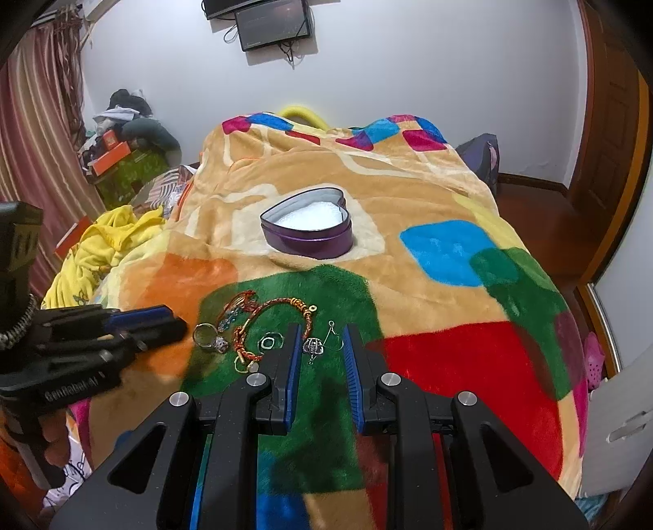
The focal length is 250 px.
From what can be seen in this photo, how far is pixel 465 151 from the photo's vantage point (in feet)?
3.757

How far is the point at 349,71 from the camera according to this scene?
42.19 inches

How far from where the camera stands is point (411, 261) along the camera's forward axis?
21.9cm

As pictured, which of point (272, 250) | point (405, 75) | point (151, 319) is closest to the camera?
point (151, 319)

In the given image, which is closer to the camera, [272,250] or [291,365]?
[291,365]

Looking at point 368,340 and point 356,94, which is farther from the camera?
point 356,94

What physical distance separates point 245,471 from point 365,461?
0.100 meters

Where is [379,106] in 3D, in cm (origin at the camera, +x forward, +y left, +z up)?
(120.5, -35.5, 94.5)

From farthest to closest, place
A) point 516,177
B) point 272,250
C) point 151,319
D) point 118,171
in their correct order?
point 516,177, point 118,171, point 272,250, point 151,319

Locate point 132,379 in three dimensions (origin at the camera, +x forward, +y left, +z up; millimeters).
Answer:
(146, 148, -88)

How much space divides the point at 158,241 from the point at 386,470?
0.326 meters

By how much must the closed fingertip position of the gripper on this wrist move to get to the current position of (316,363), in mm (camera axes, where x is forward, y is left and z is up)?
(34, 3, -27)

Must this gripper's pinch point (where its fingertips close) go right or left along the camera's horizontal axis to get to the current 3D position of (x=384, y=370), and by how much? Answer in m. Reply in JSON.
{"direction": "right", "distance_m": 0.023}

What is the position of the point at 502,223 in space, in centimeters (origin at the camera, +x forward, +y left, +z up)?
(26.2, -24.2, 6.1)

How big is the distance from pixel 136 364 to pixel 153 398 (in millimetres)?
36

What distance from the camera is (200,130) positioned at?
4.603 feet

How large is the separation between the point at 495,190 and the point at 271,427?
1.555 metres

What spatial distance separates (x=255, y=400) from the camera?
7.0cm

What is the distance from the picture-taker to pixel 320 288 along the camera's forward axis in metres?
0.209

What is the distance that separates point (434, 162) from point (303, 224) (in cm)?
48.4

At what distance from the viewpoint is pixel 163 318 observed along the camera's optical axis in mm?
162

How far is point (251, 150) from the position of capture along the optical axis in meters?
0.602

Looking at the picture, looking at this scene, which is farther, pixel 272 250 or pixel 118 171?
pixel 118 171

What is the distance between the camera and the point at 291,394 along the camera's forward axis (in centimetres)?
7.5

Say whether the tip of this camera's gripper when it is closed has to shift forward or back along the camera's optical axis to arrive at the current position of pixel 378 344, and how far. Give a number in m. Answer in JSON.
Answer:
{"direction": "forward", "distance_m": 0.036}

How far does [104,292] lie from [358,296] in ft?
1.105

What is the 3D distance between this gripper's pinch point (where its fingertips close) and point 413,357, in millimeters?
68
